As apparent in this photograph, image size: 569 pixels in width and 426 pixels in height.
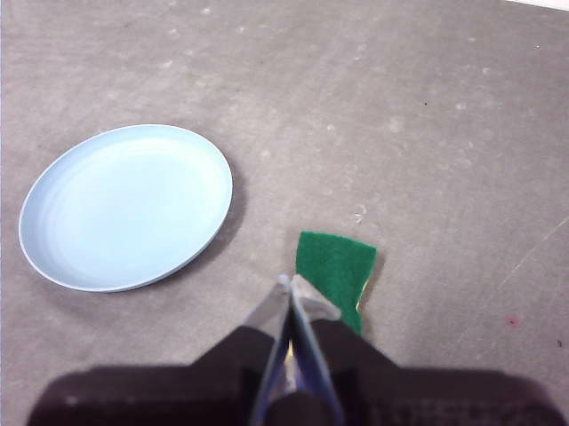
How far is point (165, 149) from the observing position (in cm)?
44.5

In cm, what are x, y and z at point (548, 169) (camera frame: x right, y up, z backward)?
(27.2, 4.4, -42.6)

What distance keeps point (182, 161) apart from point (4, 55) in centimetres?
37.4

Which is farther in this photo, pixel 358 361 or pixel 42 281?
pixel 42 281

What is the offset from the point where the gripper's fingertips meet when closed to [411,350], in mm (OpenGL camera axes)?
(96, -85, -189)

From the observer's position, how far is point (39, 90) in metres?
0.53

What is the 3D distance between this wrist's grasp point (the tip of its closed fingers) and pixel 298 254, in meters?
0.21

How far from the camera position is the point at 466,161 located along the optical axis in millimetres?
436

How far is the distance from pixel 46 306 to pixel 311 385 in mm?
345

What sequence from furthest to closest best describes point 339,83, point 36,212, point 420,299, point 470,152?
point 339,83, point 470,152, point 36,212, point 420,299

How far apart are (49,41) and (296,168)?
448 millimetres

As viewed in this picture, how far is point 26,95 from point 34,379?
381mm

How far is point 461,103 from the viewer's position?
0.49m

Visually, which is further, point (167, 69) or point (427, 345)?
point (167, 69)

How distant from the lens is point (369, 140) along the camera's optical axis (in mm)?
460

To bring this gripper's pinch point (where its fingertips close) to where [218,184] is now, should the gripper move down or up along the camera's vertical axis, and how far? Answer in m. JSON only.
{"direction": "up", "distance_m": 0.054}

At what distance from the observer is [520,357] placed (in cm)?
31.7

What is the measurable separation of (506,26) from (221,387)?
68.6cm

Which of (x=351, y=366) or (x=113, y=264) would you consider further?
(x=113, y=264)

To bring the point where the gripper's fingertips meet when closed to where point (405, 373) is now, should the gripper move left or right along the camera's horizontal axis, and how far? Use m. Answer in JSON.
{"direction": "right", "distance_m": 0.016}

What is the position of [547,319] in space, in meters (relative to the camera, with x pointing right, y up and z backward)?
(0.212, -0.090, -0.334)

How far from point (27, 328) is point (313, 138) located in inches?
13.18

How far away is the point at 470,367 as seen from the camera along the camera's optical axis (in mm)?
314

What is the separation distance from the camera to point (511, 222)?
39.0 centimetres

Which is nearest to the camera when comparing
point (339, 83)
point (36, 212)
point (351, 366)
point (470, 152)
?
point (351, 366)

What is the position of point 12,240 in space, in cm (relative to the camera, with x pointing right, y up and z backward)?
(-27.4, -2.9, -39.5)

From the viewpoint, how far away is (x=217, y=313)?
0.35 metres
